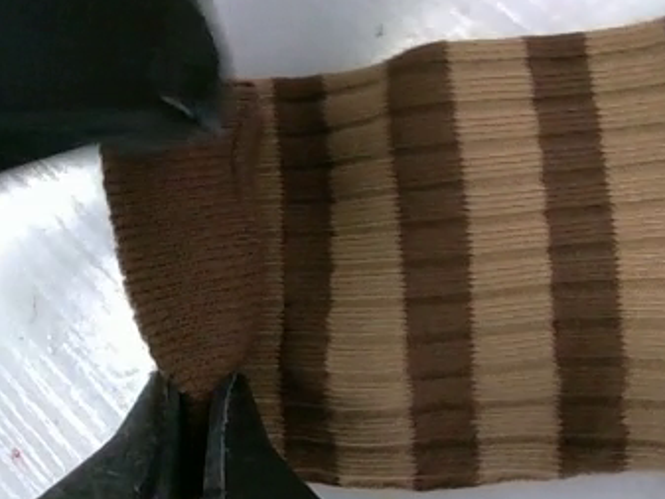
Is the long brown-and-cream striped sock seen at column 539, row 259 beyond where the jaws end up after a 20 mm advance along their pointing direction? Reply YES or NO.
NO
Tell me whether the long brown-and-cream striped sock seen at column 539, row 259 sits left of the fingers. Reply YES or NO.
NO
